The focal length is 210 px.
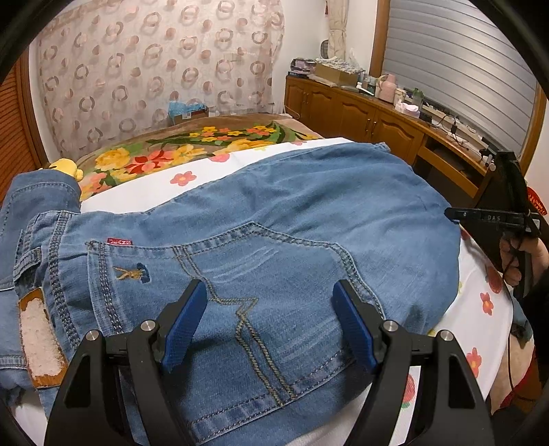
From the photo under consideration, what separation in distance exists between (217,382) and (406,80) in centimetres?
206.3

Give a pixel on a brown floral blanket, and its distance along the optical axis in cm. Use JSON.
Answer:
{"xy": [192, 144], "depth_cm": 91.1}

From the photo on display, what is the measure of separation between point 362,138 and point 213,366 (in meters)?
1.63

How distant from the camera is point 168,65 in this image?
119.6 cm

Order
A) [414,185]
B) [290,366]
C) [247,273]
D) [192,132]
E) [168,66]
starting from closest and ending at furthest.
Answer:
[290,366] < [247,273] < [414,185] < [192,132] < [168,66]

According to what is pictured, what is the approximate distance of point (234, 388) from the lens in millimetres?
84

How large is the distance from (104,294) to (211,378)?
8.1 cm

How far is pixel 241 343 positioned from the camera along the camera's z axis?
0.333 feet

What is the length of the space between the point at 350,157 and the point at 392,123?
1205 mm

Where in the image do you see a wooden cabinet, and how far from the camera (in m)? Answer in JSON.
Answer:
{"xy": [360, 113], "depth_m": 1.258}

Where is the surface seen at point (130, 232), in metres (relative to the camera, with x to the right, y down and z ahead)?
(-0.120, -0.001, 0.156)

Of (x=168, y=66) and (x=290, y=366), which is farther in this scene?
(x=168, y=66)

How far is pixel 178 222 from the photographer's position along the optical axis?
6.96 inches

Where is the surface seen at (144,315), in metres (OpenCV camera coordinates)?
(-0.072, 0.047, 0.101)

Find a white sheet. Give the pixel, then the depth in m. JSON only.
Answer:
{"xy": [144, 191], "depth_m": 0.235}

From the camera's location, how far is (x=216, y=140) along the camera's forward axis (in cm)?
94.7

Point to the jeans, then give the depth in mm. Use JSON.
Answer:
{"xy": [274, 213], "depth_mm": 191}

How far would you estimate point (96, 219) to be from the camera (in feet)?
0.47

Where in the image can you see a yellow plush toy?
(67, 167)

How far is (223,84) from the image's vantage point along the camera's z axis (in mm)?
1542

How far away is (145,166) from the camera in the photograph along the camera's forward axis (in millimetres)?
756

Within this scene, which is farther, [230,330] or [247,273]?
[247,273]
